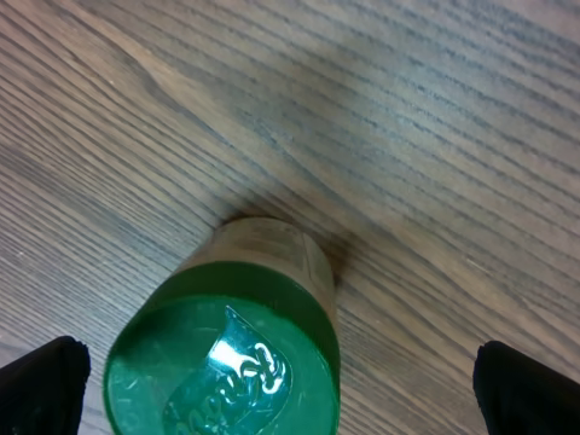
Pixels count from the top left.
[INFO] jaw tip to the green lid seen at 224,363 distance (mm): 17
